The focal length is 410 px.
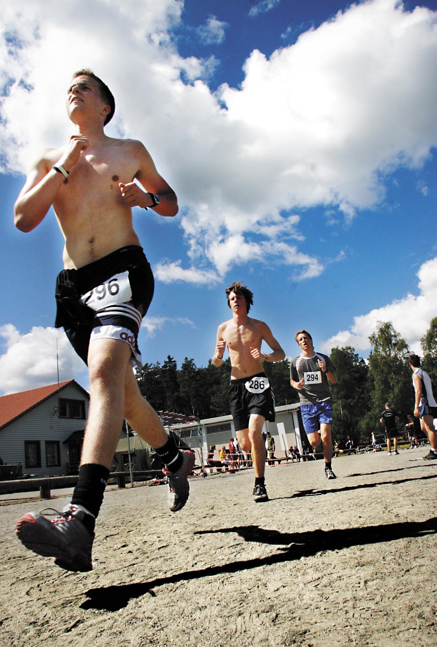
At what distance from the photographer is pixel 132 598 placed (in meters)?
1.45

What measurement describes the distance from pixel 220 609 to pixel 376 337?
4305 cm

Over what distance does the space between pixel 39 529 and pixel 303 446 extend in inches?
1284

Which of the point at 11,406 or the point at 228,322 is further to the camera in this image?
the point at 11,406

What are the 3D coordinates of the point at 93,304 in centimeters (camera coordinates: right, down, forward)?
(-63, -10, 203)

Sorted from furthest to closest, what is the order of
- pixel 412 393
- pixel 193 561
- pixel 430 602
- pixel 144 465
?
pixel 412 393, pixel 144 465, pixel 193 561, pixel 430 602

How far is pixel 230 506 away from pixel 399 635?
2.63 meters

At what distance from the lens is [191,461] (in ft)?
8.57

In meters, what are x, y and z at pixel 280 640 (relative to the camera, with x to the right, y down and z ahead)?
(0.16, 0.82, 1.05)

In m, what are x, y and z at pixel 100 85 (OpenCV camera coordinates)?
(-0.77, -1.56, 2.66)

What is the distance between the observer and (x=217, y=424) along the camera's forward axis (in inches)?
1519

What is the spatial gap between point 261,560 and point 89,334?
1291mm

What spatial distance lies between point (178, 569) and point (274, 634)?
2.45 feet

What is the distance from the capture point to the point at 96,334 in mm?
1938

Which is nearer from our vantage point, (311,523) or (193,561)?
(193,561)

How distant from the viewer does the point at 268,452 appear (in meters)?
29.1

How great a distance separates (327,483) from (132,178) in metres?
4.22

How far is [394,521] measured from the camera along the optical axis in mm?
2111

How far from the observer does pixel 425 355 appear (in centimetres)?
4403

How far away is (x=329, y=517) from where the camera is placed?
240cm

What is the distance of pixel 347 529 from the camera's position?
2.05 metres

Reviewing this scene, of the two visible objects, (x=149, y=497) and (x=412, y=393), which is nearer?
(x=149, y=497)

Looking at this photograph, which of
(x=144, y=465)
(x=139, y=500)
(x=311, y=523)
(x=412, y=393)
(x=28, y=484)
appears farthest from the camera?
(x=412, y=393)
